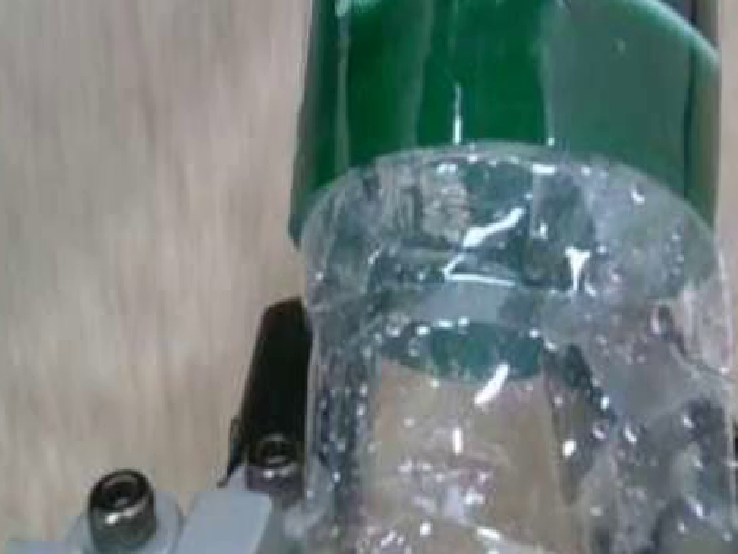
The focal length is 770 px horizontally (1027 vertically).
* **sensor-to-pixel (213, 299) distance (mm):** 248
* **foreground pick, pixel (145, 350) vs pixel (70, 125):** pixel (145, 350)
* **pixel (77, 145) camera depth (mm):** 277
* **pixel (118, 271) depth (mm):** 254
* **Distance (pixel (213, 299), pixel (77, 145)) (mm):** 74
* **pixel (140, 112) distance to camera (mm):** 281
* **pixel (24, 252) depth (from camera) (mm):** 260
